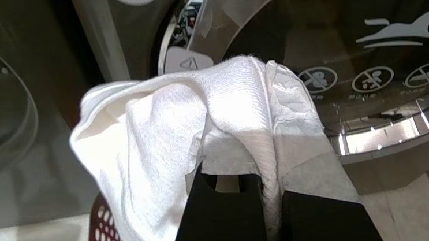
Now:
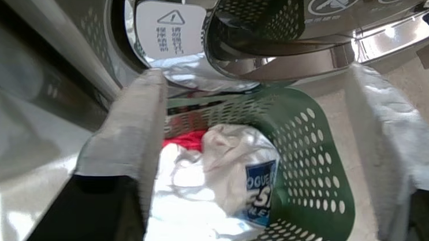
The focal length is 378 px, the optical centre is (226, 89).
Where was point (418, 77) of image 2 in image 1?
[428, 199]
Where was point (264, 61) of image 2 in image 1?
hidden
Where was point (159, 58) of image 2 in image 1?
hidden
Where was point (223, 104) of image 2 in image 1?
hidden
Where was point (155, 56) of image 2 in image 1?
hidden
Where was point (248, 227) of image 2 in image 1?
out of view
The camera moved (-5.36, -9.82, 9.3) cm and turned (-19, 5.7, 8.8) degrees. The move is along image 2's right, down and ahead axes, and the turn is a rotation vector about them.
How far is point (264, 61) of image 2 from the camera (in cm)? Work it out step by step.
Match in image 1: hidden, so can't triangulate
Depth: about 48.4 cm
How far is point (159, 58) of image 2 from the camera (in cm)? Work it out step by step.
Match in image 1: hidden, so can't triangulate
Depth: about 38.0 cm
